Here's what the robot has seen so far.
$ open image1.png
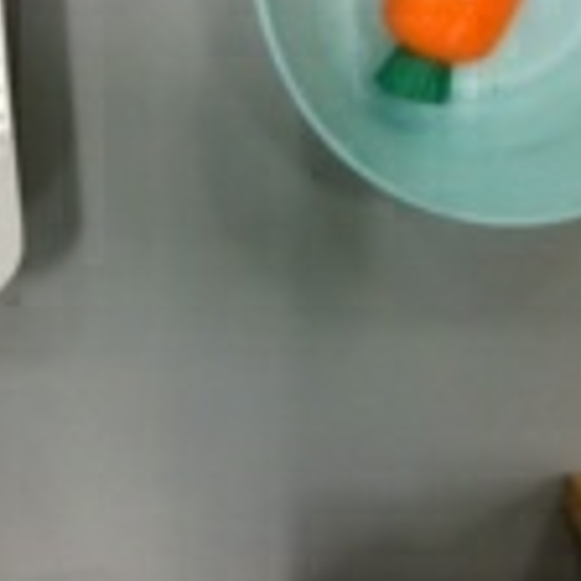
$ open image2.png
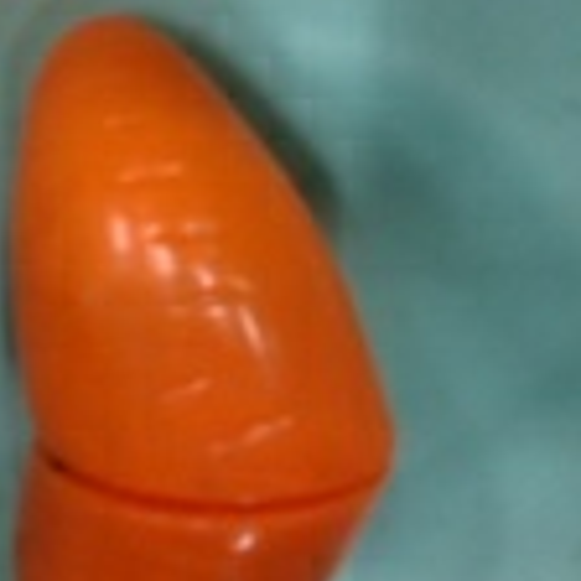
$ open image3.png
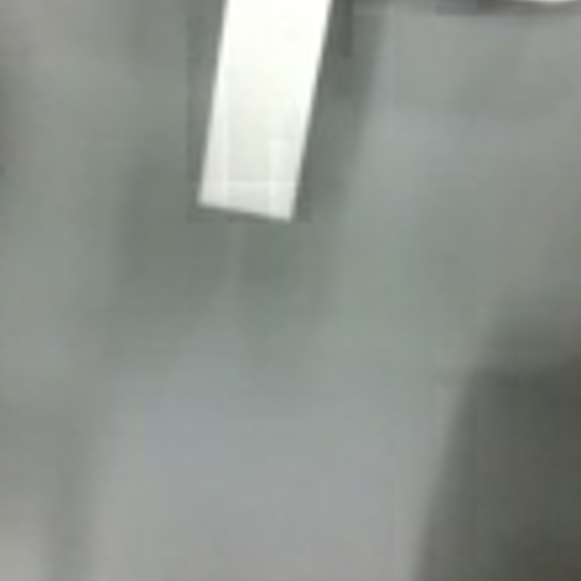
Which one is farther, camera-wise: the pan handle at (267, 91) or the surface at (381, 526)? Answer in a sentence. Between the surface at (381, 526) and the pan handle at (267, 91), the one that lies farther from the camera is the surface at (381, 526).
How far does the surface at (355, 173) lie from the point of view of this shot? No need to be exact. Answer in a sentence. The distance from the camera to the surface at (355, 173) is 0.23 m.
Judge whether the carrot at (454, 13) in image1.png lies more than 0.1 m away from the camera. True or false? true
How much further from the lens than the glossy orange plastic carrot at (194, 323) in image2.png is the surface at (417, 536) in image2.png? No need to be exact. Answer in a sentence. Taking the glossy orange plastic carrot at (194, 323) in image2.png as the reference, the surface at (417, 536) in image2.png is farther away by 0.04 m.
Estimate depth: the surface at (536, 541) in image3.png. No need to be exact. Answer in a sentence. Relative to the camera, the surface at (536, 541) in image3.png sits at a depth of 0.27 m.
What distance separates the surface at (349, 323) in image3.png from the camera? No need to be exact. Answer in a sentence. Relative to the camera, the surface at (349, 323) in image3.png sits at a depth of 0.25 m.
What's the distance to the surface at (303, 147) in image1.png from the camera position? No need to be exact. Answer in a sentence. The camera is separated from the surface at (303, 147) in image1.png by 0.23 m.
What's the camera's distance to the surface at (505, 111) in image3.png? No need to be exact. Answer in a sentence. Looking through the camera, the surface at (505, 111) in image3.png is about 0.23 m away.
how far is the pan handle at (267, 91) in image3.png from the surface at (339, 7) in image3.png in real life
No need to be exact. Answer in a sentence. A straight line from the surface at (339, 7) in image3.png to the pan handle at (267, 91) in image3.png would be 0.08 m long.
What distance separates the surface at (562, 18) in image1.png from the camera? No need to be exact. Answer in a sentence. The surface at (562, 18) in image1.png sits 0.22 m from the camera.
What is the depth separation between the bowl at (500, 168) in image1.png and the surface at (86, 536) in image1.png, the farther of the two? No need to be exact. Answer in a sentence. Taking the bowl at (500, 168) in image1.png as the reference, the surface at (86, 536) in image1.png is farther away by 0.06 m.
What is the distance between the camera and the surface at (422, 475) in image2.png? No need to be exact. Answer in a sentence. The z-distance from the camera to the surface at (422, 475) in image2.png is 0.10 m.
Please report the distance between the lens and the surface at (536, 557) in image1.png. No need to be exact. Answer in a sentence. The depth of the surface at (536, 557) in image1.png is 0.28 m.
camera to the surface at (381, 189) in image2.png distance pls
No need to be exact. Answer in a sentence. The z-distance from the camera to the surface at (381, 189) in image2.png is 0.09 m.
